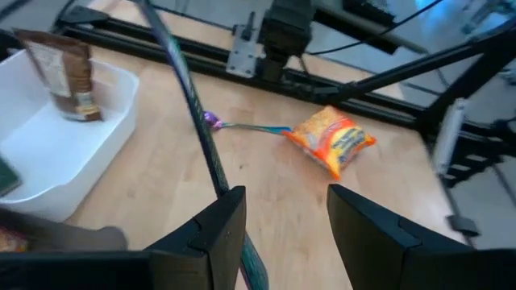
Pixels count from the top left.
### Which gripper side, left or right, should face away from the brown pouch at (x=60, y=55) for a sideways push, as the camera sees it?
Right

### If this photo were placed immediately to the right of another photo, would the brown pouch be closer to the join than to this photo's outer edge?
Yes

